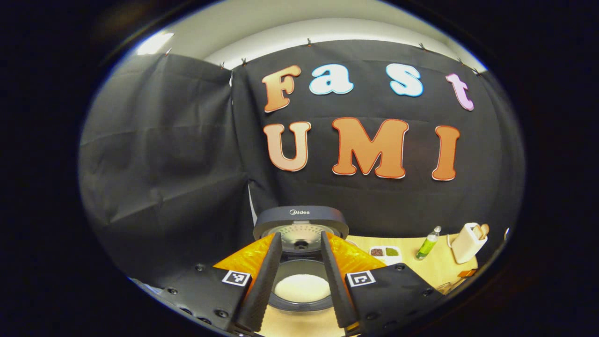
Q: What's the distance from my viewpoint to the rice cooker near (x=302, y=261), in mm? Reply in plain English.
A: From where the picture was taken, the rice cooker near (x=302, y=261) is about 387 millimetres away.
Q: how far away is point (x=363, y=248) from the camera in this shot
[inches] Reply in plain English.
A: The range from the camera to point (x=363, y=248) is 23.2 inches.
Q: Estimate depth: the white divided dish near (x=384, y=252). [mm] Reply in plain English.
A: The camera is separated from the white divided dish near (x=384, y=252) by 517 millimetres.
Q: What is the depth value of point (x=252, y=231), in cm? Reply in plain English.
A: Point (x=252, y=231) has a depth from the camera of 122.8 centimetres.
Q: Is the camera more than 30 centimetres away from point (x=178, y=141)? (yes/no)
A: yes
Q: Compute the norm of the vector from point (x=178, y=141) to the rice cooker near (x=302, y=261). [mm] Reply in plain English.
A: The distance of point (x=178, y=141) from the rice cooker near (x=302, y=261) is about 856 millimetres.
